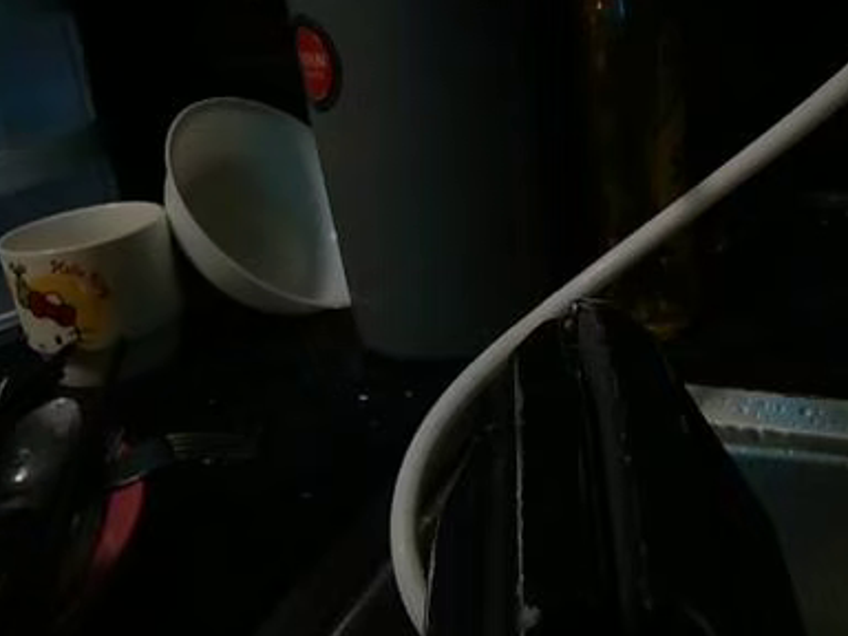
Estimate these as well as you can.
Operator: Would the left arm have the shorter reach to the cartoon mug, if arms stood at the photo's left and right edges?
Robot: Yes.
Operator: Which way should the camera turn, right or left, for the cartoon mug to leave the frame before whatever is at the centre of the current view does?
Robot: Right.
